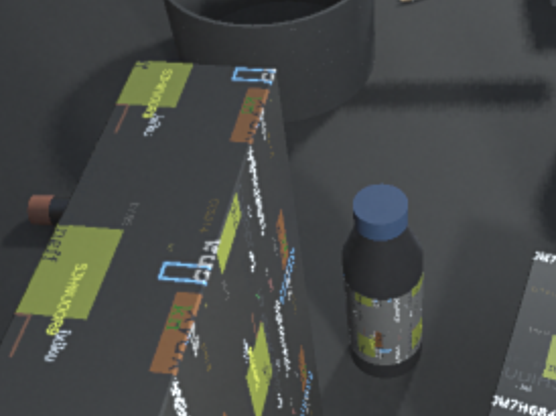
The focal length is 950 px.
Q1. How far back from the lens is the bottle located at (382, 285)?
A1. ~52.3 cm

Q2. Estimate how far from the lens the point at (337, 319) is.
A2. ~62.7 cm

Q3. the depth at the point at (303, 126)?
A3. ~76.2 cm

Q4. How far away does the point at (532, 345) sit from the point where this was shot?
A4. ~50.4 cm

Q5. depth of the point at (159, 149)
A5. ~33.0 cm

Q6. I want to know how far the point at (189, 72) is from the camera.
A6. ~35.8 cm

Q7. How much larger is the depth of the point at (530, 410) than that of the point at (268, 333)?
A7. ~9.9 cm

